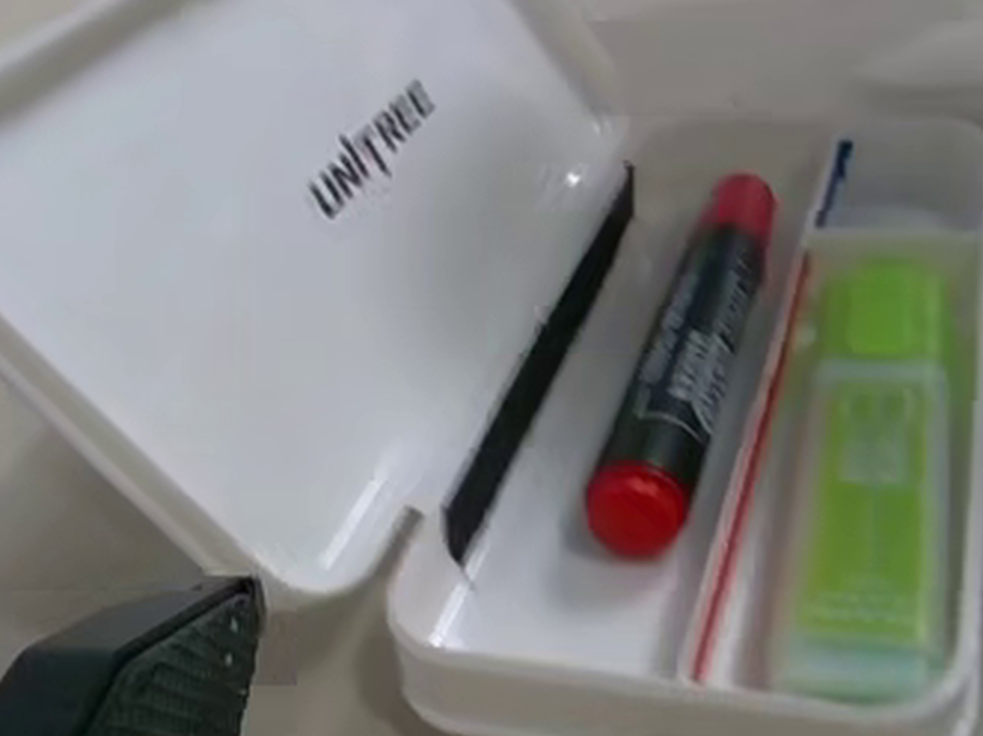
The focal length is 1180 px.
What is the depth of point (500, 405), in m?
0.220
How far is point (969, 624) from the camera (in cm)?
16.6
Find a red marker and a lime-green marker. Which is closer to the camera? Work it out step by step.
Red marker: pixel (645, 482), depth ≈ 20.0 cm
Lime-green marker: pixel (862, 595), depth ≈ 17.8 cm
Comparison: 17.8 < 20.0
Closer to the camera: lime-green marker
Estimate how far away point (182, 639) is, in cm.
8.5
